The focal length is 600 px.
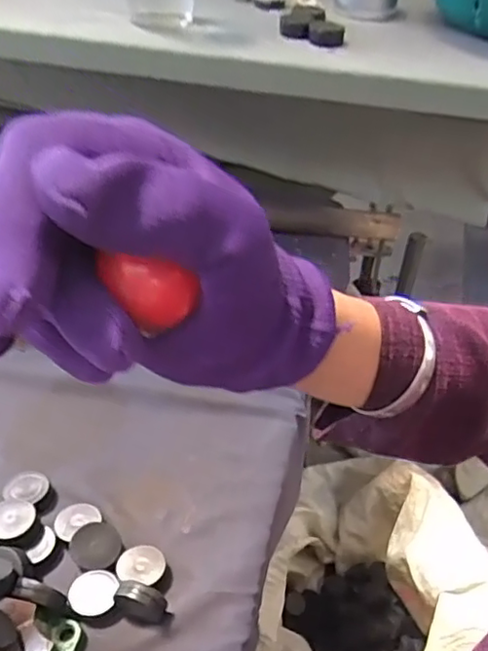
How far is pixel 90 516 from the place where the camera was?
0.420 metres

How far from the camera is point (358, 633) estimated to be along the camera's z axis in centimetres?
70.8

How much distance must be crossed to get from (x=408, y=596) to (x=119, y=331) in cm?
68.6

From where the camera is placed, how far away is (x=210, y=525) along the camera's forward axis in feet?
1.394

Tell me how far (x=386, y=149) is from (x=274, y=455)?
37.5cm

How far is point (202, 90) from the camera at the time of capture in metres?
0.652

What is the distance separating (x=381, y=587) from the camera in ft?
2.470

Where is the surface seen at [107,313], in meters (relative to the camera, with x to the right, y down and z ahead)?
(-0.041, 0.000, 0.197)

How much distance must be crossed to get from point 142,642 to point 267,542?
11.3cm

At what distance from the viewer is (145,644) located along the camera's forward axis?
35.2 centimetres

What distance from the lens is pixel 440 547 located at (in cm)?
64.0

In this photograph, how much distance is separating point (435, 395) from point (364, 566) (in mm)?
599

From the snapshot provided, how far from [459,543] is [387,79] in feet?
1.552

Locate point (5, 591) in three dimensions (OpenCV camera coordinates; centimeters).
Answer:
(-14.7, 16.5, 35.5)

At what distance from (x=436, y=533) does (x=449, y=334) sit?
450mm

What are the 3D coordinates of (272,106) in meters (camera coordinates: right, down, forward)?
(0.032, -0.192, 0.647)

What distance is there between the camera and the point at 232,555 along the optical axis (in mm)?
404

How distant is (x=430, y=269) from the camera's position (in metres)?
1.644
